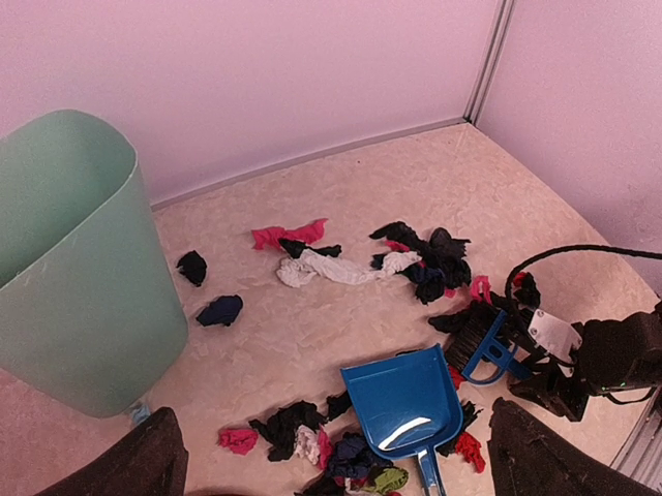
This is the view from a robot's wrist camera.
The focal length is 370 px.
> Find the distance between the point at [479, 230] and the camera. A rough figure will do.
591 mm, roughly.
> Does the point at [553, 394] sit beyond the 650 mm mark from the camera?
no
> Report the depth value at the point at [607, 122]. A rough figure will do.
Somewhere near 577 mm.
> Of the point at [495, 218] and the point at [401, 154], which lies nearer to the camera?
The nearer one is the point at [495, 218].
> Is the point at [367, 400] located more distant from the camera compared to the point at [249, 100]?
no
